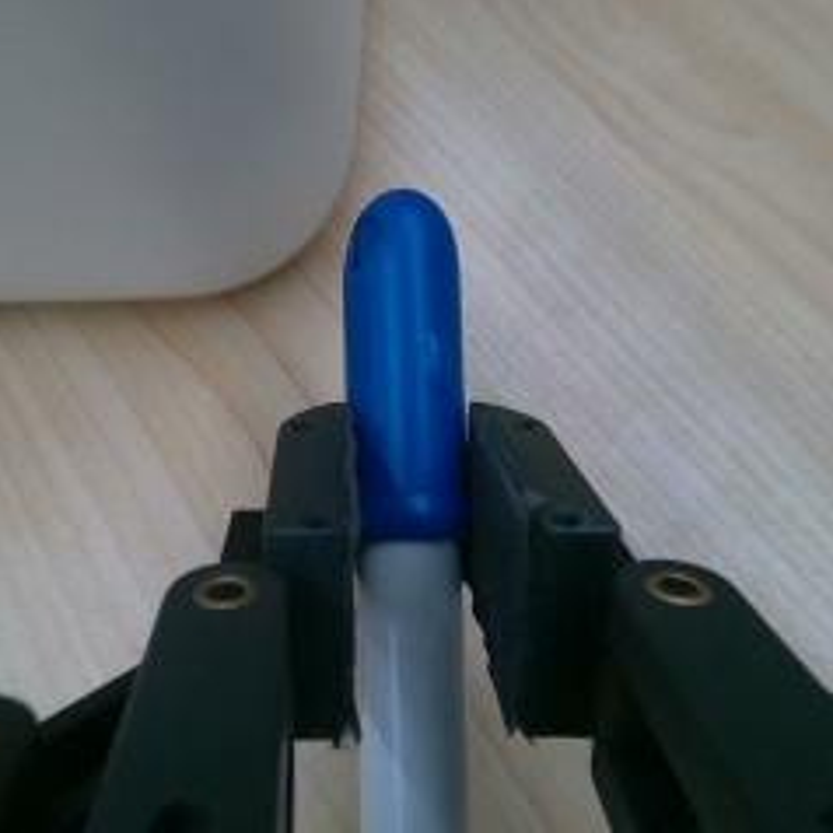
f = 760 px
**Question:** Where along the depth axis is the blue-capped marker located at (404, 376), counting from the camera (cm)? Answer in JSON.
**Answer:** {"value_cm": 9.7}

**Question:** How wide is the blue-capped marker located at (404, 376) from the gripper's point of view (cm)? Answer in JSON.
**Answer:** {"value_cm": 1.5}

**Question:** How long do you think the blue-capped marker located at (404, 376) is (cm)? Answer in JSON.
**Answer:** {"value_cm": 4.7}

